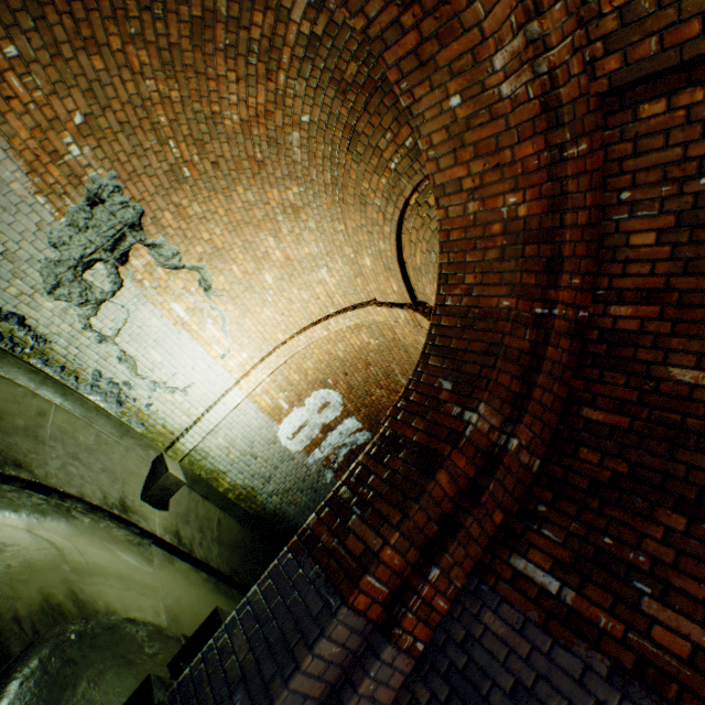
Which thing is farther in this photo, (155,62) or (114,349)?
(114,349)

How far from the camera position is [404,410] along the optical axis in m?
2.71

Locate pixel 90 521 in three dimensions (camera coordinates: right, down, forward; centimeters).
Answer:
(-306, 198, 413)

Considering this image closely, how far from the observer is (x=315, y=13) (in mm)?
2807

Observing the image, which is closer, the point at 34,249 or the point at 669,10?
the point at 669,10

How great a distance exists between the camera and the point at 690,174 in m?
2.04

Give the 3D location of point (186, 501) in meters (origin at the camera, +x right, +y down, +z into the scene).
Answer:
(-2.84, 2.55, 6.03)

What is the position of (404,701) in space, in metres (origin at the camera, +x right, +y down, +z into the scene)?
(0.31, 2.04, 2.06)

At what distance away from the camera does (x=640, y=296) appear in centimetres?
233

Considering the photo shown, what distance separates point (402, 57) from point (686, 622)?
11.1ft

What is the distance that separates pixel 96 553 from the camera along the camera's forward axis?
3.73 m

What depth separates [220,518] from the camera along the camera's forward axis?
21.4 ft

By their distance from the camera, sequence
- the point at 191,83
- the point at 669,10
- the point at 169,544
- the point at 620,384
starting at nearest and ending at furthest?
1. the point at 669,10
2. the point at 620,384
3. the point at 191,83
4. the point at 169,544

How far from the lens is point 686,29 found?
5.65ft

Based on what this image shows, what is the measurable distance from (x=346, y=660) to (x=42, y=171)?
16.1 feet

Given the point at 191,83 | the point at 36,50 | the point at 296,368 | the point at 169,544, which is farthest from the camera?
the point at 296,368

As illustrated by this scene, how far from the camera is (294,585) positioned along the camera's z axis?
2.18 m

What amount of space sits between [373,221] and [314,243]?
143 centimetres

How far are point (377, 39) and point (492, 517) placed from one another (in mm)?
3112

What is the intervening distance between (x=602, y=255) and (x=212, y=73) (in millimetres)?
3850

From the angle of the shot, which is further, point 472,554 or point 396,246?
point 396,246

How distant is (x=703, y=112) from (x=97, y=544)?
6131 millimetres

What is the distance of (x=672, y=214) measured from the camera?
2.15 m
